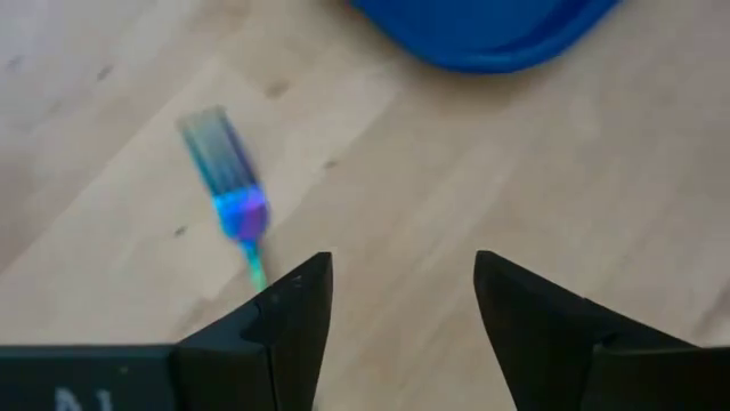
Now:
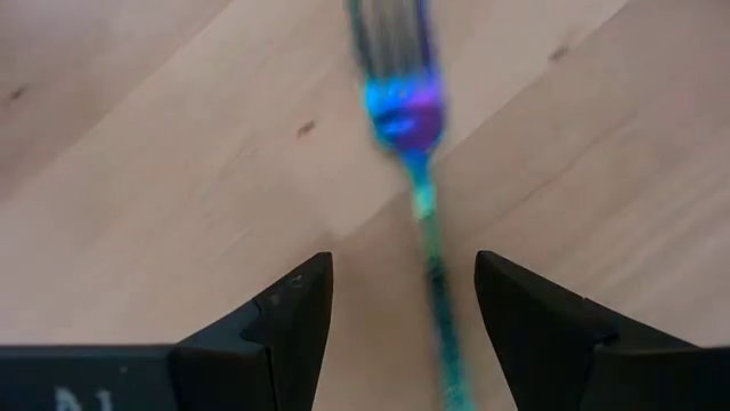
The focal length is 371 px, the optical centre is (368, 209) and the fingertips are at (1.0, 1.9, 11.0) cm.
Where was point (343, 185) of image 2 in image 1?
[207, 265]
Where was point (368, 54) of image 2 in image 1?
[211, 177]
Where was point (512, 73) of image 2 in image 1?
[303, 180]
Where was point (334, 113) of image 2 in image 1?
[197, 221]
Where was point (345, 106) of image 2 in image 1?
[202, 214]
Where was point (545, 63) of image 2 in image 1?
[322, 171]
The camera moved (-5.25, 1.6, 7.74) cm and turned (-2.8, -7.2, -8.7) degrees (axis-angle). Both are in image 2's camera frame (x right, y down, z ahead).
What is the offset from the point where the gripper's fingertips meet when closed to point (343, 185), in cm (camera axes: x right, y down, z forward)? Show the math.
In image 1: (207, 265)
Lens distortion: small
With the camera's turn undone = (207, 265) rotated by (2.8, 7.2, 8.7) degrees = (255, 224)
Shift in x = 255 - 343 = -88 px
Pixels from centre = 255 - 368 = -113 px
Depth = (focal length * move right - pixels from centre * move ahead) / shift = (371 * (-5.25) - (-113) * 7.74) / (-88) = (-1947.75 - (-874.62)) / (-88) = -1073.13 / (-88) = 12.2 cm
Right of the camera = (x - centre x) * depth / focal length = (343 - 368) * 12.2 / 371 = -0.8 cm
Down from the camera = (y - centre y) * depth / focal length = (185 - 209) * 12.2 / 371 = -0.8 cm
Offset = (right, down, depth) - fingertips = (-0.8, -0.8, 12.2) - (1.0, 1.9, 11.0) = (-1.8, -2.7, 1.2) cm
Would the fingertips close on that exact spot? no
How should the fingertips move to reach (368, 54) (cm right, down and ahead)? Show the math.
In image 1: (211, 177)
Lens distortion: small
With the camera's turn undone = (211, 177) rotated by (2.8, 7.2, 8.7) degrees = (270, 141)
Shift in x = 270 - 368 = -98 px
Pixels from centre = 270 - 368 = -98 px
Depth = (focal length * move right - pixels from centre * move ahead) / shift = (371 * (-5.25) - (-98) * 7.74) / (-98) = (-1947.75 - (-758.52)) / (-98) = -1189.23 / (-98) = 12.1 cm
Right of the camera = (x - centre x) * depth / focal length = (368 - 368) * 12.1 / 371 = 0.0 cm
Down from the camera = (y - centre y) * depth / focal length = (54 - 209) * 12.1 / 371 = -5.1 cm
Offset = (right, down, depth) - fingertips = (0.0, -5.1, 12.1) - (1.0, 1.9, 11.0) = (-1.0, -7.0, 1.1) cm
Would the fingertips close on that exact spot? no
